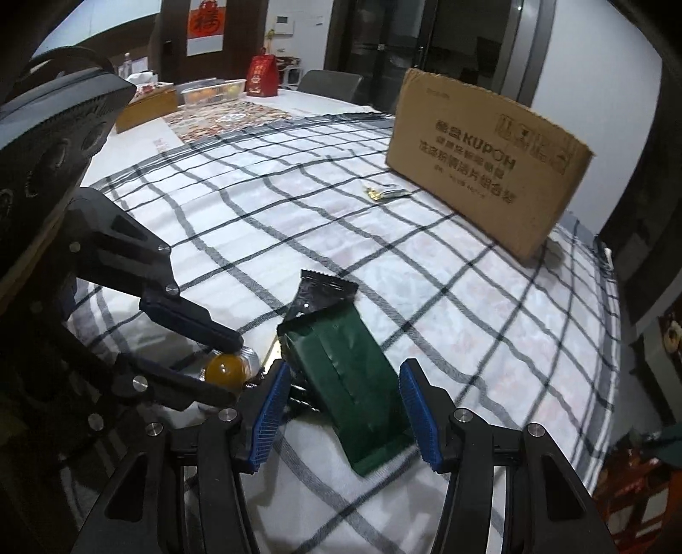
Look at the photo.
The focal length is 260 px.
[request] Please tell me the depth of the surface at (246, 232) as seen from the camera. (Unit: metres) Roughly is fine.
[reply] 0.22 m.
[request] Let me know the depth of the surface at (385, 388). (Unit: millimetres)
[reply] 126 mm.
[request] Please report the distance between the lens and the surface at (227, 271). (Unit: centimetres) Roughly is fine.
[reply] 19 cm.
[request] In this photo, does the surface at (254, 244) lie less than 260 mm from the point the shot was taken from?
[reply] Yes.
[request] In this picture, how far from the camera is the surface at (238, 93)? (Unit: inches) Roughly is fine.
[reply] 28 in.
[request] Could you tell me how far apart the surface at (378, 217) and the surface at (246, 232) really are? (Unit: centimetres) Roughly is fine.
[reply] 13 cm.
